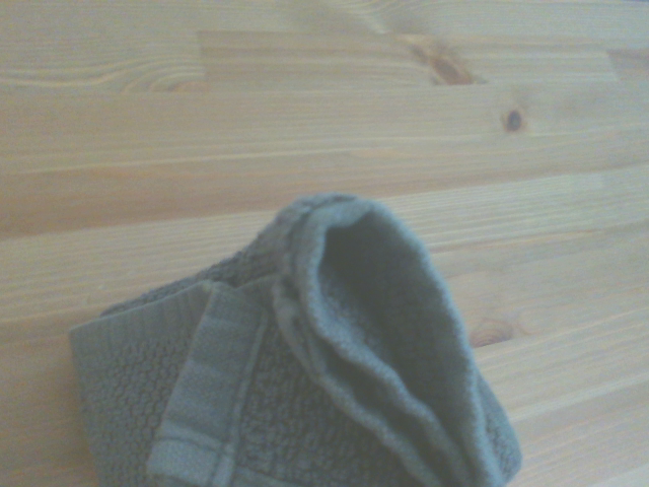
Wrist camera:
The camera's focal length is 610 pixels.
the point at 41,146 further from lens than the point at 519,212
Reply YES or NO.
NO
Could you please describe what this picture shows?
A folded grey cloth with a textured weave, which looks like a small towel, rests on a light wooden surface with visible grain and knots.
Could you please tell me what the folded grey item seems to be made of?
It seems to be made of a soft, textured woven fabric, such as terry cloth.
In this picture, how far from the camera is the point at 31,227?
0.311 metres from the camera.
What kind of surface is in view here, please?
It is a light-coloured wooden surface, probably a tabletop, with visible grain and a few knots.
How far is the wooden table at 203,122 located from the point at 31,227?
I get 0.115 metres.
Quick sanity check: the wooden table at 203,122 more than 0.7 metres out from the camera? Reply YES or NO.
NO
